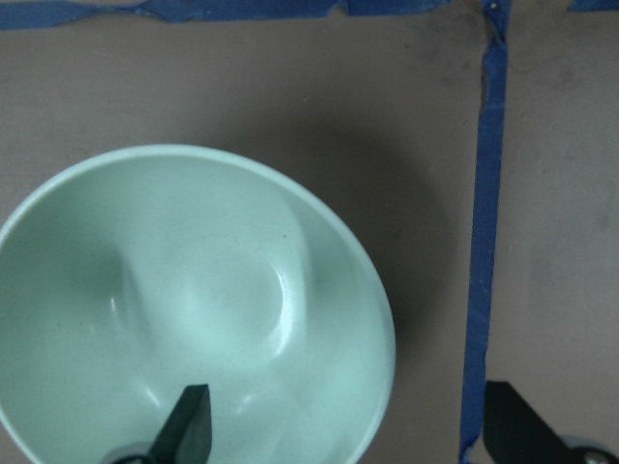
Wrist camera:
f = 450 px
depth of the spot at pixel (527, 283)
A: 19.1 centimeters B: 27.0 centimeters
A
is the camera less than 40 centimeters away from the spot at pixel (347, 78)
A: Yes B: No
A
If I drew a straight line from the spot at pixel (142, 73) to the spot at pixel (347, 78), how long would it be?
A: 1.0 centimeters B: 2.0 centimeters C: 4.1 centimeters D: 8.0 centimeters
D
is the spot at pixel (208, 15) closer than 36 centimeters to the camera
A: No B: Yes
B
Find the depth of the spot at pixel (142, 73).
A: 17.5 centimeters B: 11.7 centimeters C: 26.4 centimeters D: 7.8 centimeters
A
